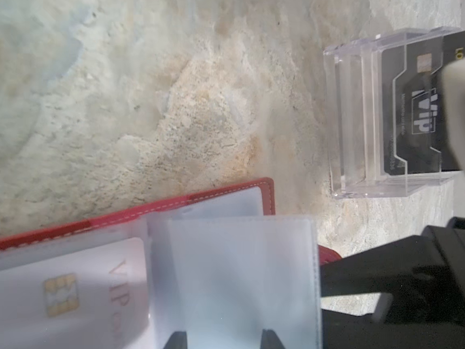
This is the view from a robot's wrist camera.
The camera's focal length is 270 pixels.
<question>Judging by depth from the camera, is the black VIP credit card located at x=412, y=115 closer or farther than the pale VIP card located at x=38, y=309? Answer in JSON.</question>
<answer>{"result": "farther"}</answer>
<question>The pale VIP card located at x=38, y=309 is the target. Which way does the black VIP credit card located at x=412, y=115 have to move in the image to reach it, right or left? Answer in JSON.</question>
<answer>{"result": "left"}</answer>
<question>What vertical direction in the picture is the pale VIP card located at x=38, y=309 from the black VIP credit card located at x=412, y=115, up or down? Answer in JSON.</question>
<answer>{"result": "down"}</answer>
